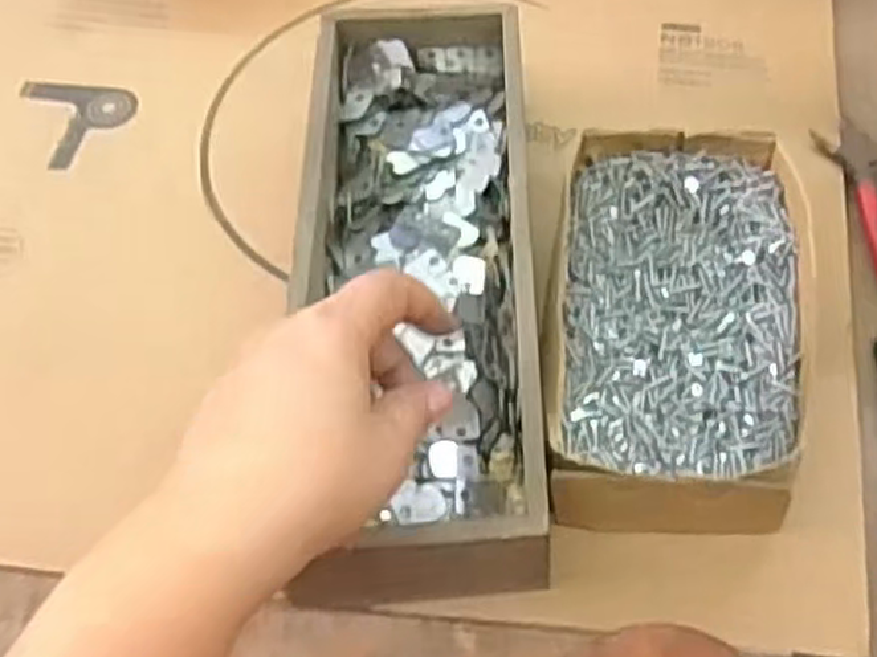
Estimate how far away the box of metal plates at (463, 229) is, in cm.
45.6
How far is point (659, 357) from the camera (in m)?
0.422
